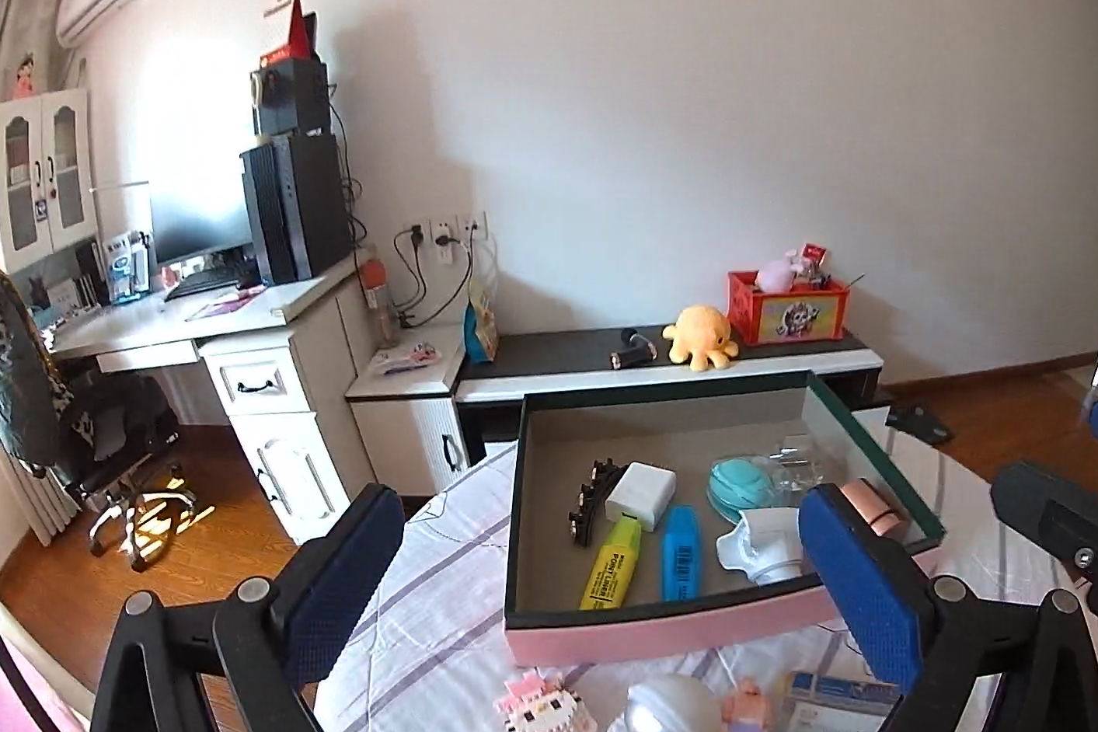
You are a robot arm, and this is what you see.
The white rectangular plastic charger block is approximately 43 millimeters in width.
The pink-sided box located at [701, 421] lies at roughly 446 millimeters from the camera.
